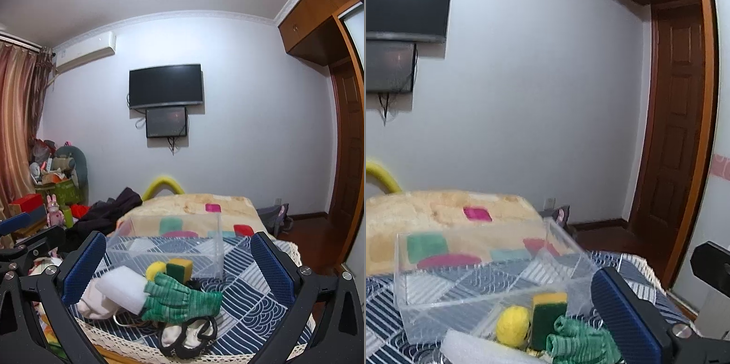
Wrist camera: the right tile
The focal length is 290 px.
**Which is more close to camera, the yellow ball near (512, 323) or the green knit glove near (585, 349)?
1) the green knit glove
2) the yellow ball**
1) the green knit glove

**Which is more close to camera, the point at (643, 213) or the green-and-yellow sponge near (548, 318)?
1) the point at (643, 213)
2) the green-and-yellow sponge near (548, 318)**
2) the green-and-yellow sponge near (548, 318)

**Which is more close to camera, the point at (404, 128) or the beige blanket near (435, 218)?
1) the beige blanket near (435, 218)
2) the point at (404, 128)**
1) the beige blanket near (435, 218)

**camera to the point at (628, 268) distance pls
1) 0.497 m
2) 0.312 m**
1) 0.497 m

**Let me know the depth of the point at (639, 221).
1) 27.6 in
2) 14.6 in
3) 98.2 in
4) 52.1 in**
3) 98.2 in

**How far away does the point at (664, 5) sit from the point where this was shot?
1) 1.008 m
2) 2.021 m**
2) 2.021 m

